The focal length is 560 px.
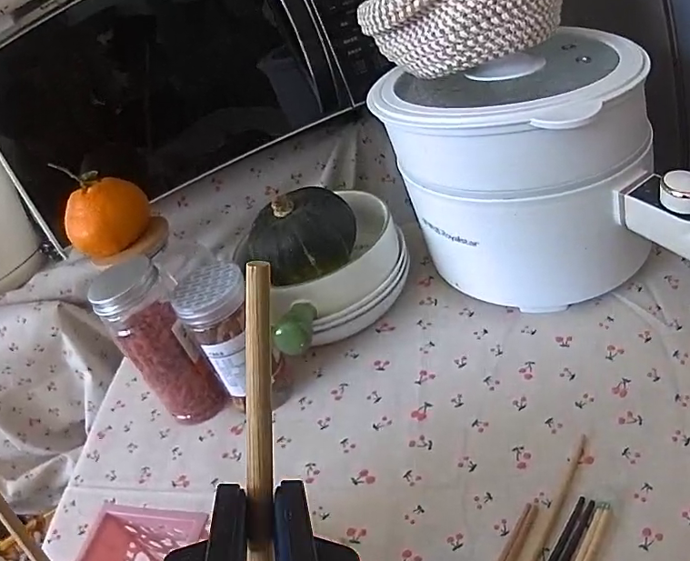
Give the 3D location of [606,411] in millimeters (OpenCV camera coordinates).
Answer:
(184, 83, 351)

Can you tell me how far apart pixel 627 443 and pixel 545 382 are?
0.08 m

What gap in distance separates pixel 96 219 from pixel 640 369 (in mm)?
463

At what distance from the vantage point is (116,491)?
42.0 centimetres

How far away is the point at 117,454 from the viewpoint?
45.6 centimetres

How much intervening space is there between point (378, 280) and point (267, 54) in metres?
0.28

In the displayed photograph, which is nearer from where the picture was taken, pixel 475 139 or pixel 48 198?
pixel 475 139

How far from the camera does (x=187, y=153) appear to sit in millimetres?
587

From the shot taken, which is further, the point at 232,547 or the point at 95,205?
the point at 95,205

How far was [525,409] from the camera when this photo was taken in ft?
1.23

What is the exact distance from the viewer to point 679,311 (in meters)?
0.40

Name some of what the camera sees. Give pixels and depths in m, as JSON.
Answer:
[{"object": "white electric pot", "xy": [522, 191], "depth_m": 0.373}, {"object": "round table", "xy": [667, 491], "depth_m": 0.287}, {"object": "orange", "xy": [106, 215], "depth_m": 0.467}, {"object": "pink cut-out holder", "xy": [135, 557], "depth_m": 0.291}, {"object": "black microwave", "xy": [160, 73], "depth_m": 0.534}, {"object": "white bowl", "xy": [382, 262], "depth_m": 0.468}]

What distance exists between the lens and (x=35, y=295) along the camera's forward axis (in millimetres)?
610

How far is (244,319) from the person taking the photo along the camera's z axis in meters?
0.41

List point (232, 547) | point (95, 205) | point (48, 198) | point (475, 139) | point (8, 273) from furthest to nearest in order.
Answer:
point (8, 273)
point (48, 198)
point (95, 205)
point (475, 139)
point (232, 547)

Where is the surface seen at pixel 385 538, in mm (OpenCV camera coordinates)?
(29, 161, 326)

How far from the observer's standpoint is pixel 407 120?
0.38 m

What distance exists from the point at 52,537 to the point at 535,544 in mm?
384
